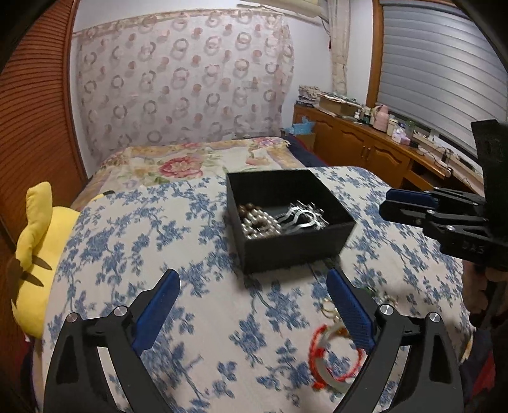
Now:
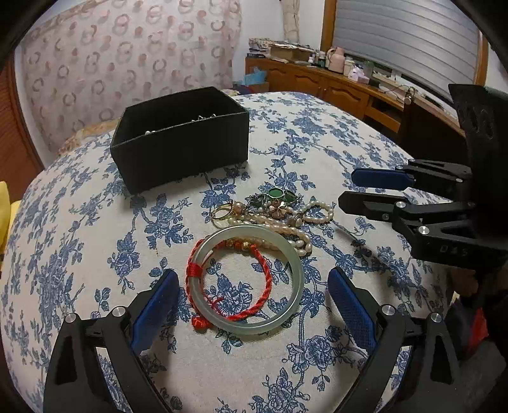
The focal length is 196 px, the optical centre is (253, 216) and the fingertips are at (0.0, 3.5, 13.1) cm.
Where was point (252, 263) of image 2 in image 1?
[349, 343]
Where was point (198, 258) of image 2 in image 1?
[320, 343]
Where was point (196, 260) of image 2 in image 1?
[319, 345]
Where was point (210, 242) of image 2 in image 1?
[329, 331]
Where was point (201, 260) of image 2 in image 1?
[322, 344]
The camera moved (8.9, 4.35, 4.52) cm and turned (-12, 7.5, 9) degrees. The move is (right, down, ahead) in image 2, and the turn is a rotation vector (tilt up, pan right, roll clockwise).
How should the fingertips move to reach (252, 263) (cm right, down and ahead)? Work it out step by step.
Same point in image 1: (349, 343)
Lens distortion: too large to triangulate
Depth by eye ≈ 13.0 cm
Right of the camera = (x - centre x) · depth / focal length = (252 - 253) · 13.0 / 196 = -0.1 cm
Down from the camera = (y - centre y) · depth / focal length = (263 - 216) · 13.0 / 196 = 3.1 cm
From the fingertips = (right, down, depth) - fingertips = (-0.1, 3.1, 13.0) - (0.0, 3.5, 13.1) = (-0.1, -0.4, -0.1) cm
If I closed now, would that point be between the fingertips? yes
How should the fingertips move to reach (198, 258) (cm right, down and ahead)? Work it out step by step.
Same point in image 1: (320, 343)
Lens distortion: too large to triangulate
Depth by eye ≈ 11.7 cm
Right of the camera ≈ -3.5 cm
Down from the camera ≈ 2.6 cm
From the fingertips = (right, down, depth) - fingertips = (-3.5, 2.6, 11.7) - (0.0, 3.5, 13.1) = (-3.5, -0.9, -1.4) cm
If I closed now, would that point be between the fingertips? maybe
